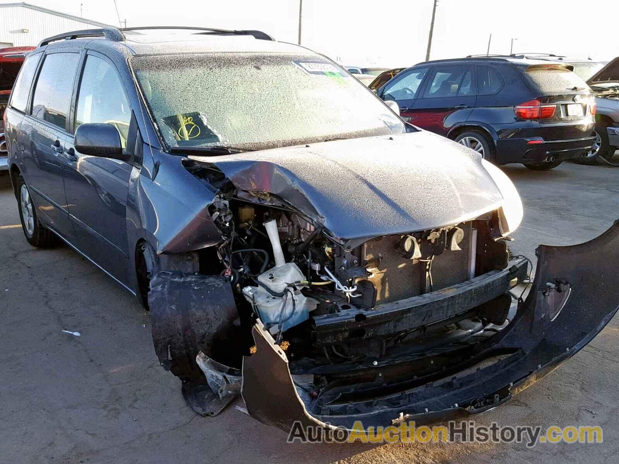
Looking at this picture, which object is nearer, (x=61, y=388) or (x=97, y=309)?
(x=61, y=388)

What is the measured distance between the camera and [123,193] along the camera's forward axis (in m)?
3.80

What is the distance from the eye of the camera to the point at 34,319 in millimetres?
4578

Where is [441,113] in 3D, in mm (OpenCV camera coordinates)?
(2047, -1836, 9539)

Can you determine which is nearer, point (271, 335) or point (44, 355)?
point (271, 335)

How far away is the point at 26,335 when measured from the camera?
4324mm

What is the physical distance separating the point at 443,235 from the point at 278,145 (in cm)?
119

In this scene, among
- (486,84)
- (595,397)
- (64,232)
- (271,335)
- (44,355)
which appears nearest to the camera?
(271,335)

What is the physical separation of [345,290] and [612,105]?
926 cm

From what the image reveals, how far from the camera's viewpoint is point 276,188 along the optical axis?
10.1 ft

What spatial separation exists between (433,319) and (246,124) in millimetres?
1678

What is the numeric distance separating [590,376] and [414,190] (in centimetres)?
165

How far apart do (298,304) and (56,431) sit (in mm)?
1464

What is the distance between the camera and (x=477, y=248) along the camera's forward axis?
3.58 meters

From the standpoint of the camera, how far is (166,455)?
300cm

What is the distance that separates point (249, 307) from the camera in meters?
3.21

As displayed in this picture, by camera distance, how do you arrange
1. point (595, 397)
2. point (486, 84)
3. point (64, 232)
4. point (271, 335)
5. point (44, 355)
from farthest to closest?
point (486, 84) → point (64, 232) → point (44, 355) → point (595, 397) → point (271, 335)

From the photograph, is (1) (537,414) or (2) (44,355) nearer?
(1) (537,414)

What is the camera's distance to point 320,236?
312 cm

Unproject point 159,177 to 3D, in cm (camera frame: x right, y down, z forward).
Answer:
(-85, -31, 347)

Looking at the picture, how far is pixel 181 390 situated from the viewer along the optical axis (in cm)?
346

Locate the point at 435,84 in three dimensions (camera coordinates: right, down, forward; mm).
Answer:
(2016, -2369, 9828)

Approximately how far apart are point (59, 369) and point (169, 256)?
1.22m
